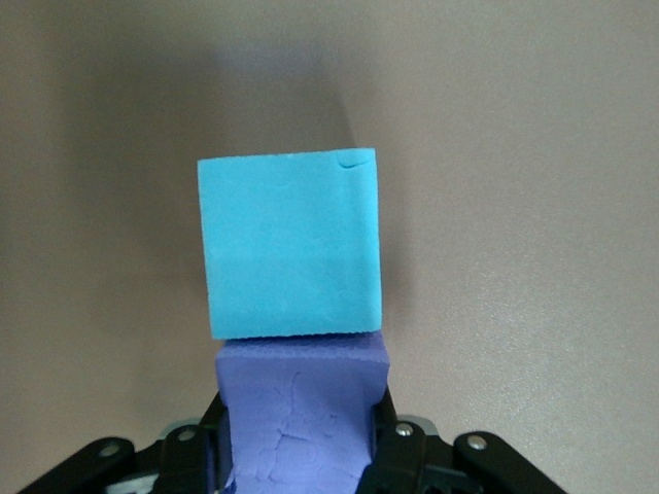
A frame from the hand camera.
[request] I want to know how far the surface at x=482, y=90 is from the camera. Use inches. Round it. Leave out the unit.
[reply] 7
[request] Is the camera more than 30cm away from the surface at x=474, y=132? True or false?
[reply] False
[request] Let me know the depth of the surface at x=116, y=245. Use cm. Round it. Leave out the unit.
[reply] 21
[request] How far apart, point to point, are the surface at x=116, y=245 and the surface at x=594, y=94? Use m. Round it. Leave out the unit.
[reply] 0.24
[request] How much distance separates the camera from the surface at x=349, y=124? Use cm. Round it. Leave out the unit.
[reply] 19
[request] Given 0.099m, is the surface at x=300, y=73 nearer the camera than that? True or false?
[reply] False
